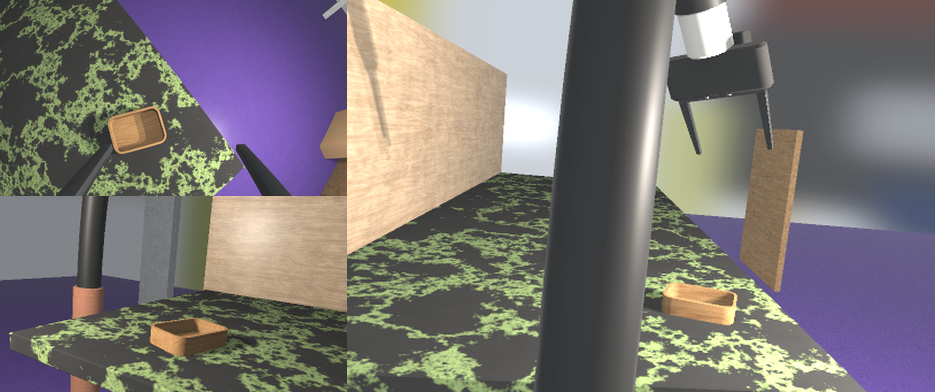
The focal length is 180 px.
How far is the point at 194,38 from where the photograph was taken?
48.03 inches

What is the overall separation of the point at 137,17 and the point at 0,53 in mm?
968

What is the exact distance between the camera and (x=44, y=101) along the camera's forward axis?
0.379 meters

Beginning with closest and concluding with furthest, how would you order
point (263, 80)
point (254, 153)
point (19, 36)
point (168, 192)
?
point (168, 192) → point (19, 36) → point (254, 153) → point (263, 80)

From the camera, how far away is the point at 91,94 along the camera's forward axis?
0.407 meters

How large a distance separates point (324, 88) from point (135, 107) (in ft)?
6.245

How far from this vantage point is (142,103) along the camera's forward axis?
16.68 inches

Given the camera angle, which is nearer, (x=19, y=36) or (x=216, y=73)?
(x=19, y=36)

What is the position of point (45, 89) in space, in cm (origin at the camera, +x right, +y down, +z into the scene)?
(-33.5, -2.1, 38.7)

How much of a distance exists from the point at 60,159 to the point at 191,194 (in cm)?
32.7

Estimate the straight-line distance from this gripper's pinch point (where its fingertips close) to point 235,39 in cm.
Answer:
134.1

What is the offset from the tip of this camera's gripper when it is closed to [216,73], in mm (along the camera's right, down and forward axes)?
(287, -208, 1033)

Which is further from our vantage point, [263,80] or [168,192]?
[263,80]

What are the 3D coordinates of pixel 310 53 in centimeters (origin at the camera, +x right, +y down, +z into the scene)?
(144.3, -46.8, 146.4)

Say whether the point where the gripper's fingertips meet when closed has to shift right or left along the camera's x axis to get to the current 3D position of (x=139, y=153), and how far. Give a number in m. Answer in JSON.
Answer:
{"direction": "left", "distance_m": 0.079}

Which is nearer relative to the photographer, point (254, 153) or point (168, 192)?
point (168, 192)

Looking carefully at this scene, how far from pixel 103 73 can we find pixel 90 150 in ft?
0.630

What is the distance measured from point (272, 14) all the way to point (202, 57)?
1.031 m

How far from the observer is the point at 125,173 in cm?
37.5

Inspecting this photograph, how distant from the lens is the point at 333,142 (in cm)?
105.0

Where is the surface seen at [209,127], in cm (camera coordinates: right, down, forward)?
(8.9, 7.3, 43.7)

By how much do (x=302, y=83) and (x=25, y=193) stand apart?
1896 mm

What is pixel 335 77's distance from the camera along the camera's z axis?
58.39 inches

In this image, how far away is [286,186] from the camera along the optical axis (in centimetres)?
104.9

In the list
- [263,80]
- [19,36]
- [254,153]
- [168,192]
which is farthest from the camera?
[263,80]

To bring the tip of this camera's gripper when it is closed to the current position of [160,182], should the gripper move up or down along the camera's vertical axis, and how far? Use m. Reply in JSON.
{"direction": "down", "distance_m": 0.156}

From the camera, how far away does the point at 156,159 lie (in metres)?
0.395
